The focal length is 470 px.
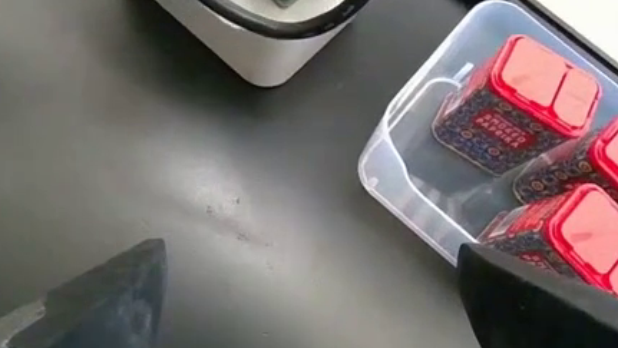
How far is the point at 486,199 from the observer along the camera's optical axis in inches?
14.07

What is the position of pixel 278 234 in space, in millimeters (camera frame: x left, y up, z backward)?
(21, -41, -316)

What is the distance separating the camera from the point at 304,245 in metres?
0.318

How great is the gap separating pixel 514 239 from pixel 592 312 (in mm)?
240

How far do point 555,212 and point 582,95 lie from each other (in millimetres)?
77

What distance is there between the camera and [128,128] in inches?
12.44

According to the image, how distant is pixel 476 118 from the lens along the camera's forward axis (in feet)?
1.045

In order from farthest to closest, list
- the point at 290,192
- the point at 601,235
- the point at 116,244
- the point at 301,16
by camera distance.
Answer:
the point at 301,16, the point at 290,192, the point at 116,244, the point at 601,235

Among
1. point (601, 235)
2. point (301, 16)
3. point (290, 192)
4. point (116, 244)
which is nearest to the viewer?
point (601, 235)

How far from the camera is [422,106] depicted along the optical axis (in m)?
0.367

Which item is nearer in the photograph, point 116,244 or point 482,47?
point 116,244

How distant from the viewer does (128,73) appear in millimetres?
328

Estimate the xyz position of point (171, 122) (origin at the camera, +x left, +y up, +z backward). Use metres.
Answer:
(0.098, 0.037, -0.324)

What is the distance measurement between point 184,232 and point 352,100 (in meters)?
0.160

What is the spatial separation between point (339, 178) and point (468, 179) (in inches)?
3.93

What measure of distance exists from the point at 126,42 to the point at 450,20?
26.4 cm

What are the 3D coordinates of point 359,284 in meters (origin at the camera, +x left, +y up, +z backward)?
(-0.033, -0.075, -0.317)

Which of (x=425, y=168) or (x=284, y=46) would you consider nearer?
(x=284, y=46)

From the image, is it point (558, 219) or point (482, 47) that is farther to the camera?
point (482, 47)

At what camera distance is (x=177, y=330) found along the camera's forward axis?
0.284 m

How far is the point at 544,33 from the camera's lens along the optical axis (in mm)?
308

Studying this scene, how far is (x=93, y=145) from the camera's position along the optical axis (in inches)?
12.10

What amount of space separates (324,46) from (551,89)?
163 mm
